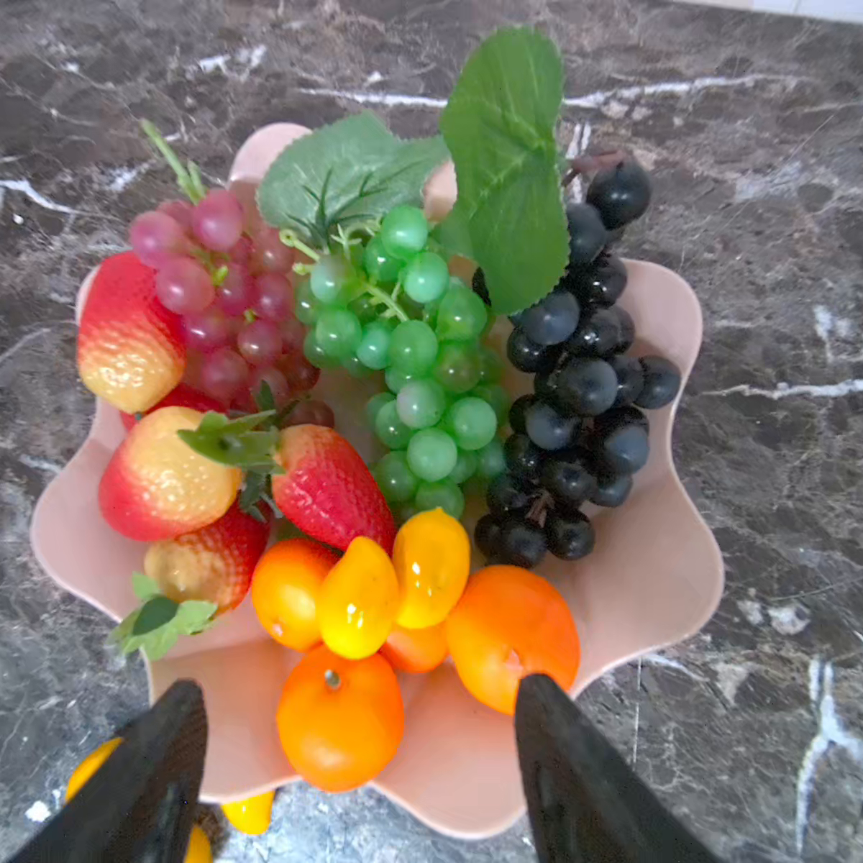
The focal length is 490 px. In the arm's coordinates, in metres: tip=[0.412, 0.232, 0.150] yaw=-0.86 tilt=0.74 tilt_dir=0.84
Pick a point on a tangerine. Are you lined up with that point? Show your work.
Tangerine: pixel (508, 627)
Where the gripper would land if lowered vertically: (379, 647)
Offset right in the image ≈ 0.042 m
Offset up in the image ≈ 0.006 m
Image right, in the arm's axes = (cos(yaw), sin(yaw)) = (cos(-0.86), sin(-0.86)) = (0.652, -0.758)
Image up, in the arm's axes = (-sin(yaw), cos(yaw)) = (0.758, 0.652)
Move = offset right · image right + offset up · image up = 0.042 · (0.652, -0.758) + 0.006 · (0.758, 0.652) = (0.032, -0.028) m
Target = tip + move = (0.412, 0.232) + (0.032, -0.028) = (0.444, 0.204) m
Length of the move = √(0.032² + (-0.028)²) = 0.043 m
Lined up (within 0.02 m)? 0.043 ≥ 0.02, so no
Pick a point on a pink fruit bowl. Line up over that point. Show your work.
Pink fruit bowl: pixel (643, 591)
Where the gripper would land if lowered vertically: (379, 647)
Offset right in the image ≈ 0.090 m
Offset up in the image ≈ 0.015 m
Image right, in the arm's axes = (cos(yaw), sin(yaw)) = (cos(-0.86), sin(-0.86)) = (0.652, -0.758)
Image up, in the arm's axes = (-sin(yaw), cos(yaw)) = (0.758, 0.652)
Move = offset right · image right + offset up · image up = 0.090 · (0.652, -0.758) + 0.015 · (0.758, 0.652) = (0.070, -0.058) m
Target = tip + move = (0.412, 0.232) + (0.070, -0.058) = (0.482, 0.174) m
Length of the move = √(0.070² + (-0.058)²) = 0.091 m
Lined up to begin with (within 0.02 m)? 0.091 ≥ 0.02, so no
